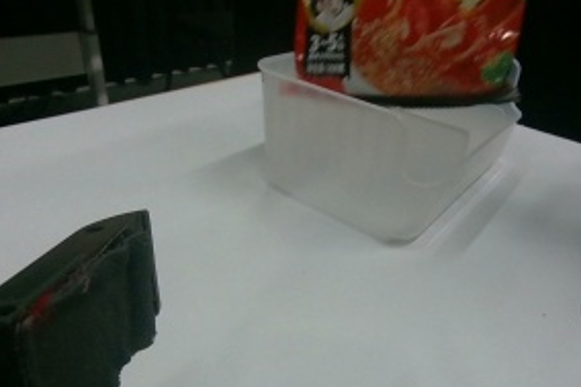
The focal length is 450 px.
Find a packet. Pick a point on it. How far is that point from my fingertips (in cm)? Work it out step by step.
Where the fingertips would meet: at (367, 244), depth ≈ 11.4 cm
Packet: at (406, 41), depth ≈ 27.3 cm
Forward = object depth - fingertip depth = 27.3 - 11.4 = 15.9 cm
Right of the fingertips ≈ 3.8 cm
Down from the fingertips ≈ -11.4 cm
Straight-line distance = sqrt(forward^2 + right^2 + down^2) = sqrt(15.9^2 + 3.8^2 + (-11.4)^2) = 19.9 cm
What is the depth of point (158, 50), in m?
2.416
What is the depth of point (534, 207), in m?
0.364
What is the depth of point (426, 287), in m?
0.266
